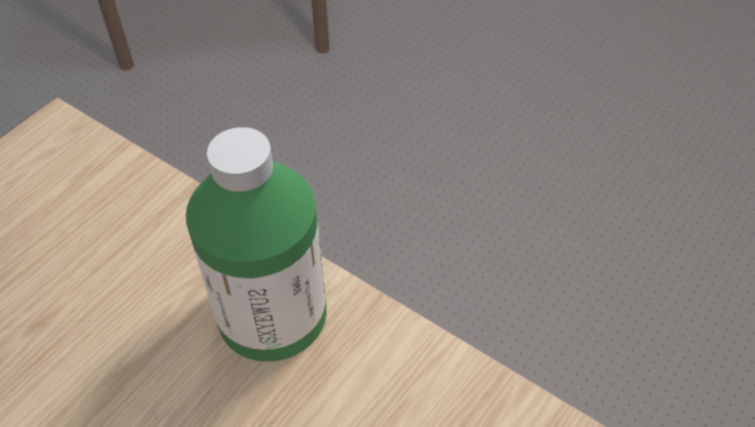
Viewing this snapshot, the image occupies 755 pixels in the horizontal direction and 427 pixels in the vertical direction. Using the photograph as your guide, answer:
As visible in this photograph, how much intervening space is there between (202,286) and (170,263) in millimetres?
29

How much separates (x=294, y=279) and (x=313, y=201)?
4.3cm

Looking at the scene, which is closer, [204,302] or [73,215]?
[204,302]

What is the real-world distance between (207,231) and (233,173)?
0.041m

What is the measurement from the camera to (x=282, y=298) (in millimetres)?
444

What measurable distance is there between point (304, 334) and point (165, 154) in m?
1.050

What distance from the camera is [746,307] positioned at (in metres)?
1.257

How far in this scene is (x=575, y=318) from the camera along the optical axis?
124.8 cm

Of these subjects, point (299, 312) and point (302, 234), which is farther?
point (299, 312)

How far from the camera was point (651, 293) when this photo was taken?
127.4cm

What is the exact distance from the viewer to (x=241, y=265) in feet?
1.358

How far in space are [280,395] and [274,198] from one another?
0.131 m

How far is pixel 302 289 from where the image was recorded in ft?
1.477

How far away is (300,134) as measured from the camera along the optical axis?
1.491 m

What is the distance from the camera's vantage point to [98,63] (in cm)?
161.6

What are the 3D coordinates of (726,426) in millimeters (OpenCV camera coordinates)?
(478, 292, 1138)

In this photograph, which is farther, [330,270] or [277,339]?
[330,270]

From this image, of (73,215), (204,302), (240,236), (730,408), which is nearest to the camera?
(240,236)

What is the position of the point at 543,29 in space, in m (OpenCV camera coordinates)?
(0.333, -0.368, 1.666)

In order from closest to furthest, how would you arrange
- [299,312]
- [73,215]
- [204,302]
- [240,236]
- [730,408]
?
[240,236], [299,312], [204,302], [73,215], [730,408]

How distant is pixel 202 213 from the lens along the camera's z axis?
415 millimetres

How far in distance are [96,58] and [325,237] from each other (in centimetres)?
64.0

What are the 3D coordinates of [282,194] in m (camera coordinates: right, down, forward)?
(-0.047, -0.010, 0.413)
